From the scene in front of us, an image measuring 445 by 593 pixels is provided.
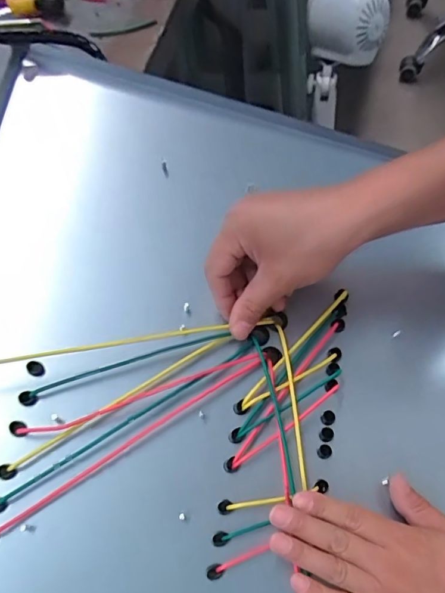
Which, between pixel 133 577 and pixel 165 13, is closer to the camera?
pixel 133 577

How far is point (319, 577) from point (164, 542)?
0.404ft

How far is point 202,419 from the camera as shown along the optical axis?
35.2 cm

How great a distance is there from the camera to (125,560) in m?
0.29

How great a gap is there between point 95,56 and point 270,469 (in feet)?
1.33

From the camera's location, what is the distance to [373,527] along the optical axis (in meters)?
0.29

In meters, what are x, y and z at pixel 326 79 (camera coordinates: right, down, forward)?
(0.214, -0.389, 1.002)

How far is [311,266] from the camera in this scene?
1.129 ft

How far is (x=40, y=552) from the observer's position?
0.29 m

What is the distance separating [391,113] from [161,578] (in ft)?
4.80

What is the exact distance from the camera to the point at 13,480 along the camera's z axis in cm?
31.5

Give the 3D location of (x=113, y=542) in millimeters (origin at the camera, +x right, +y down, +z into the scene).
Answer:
(-84, 191, 300)

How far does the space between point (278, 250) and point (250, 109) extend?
0.20 meters

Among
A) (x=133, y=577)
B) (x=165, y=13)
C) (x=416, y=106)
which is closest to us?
(x=133, y=577)

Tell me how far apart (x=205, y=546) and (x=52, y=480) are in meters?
0.13

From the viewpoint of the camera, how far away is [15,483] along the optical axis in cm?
31.4

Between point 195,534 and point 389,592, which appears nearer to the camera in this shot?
point 389,592

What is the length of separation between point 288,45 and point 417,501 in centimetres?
129.3

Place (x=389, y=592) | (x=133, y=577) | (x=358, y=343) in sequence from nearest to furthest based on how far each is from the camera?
(x=389, y=592) → (x=133, y=577) → (x=358, y=343)

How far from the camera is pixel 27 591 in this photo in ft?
0.92

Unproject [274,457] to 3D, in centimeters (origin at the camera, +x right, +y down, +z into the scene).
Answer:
(4.4, 13.9, 33.9)

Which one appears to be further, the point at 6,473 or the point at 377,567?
the point at 6,473

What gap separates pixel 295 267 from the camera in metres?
0.34
